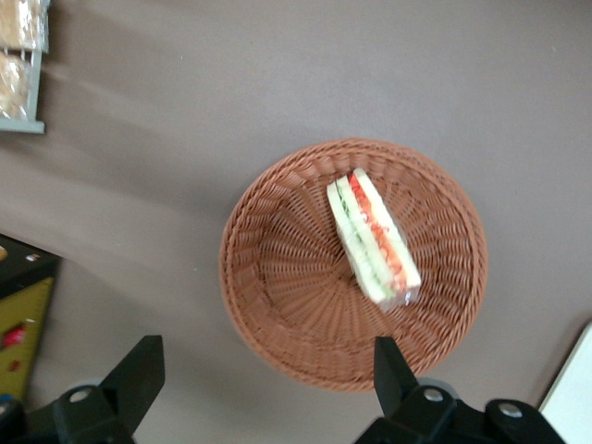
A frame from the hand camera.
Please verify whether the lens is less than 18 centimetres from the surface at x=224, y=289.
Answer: no
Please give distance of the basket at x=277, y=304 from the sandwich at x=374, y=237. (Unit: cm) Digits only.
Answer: 17.0
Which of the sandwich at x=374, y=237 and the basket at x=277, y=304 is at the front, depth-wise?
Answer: sandwich
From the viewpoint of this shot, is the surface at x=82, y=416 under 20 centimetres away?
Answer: yes
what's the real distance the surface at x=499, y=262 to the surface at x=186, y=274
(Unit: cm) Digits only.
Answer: 39.4
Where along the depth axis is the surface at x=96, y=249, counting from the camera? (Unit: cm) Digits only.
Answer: 46.3
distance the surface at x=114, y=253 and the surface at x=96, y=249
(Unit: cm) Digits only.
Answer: 2.4
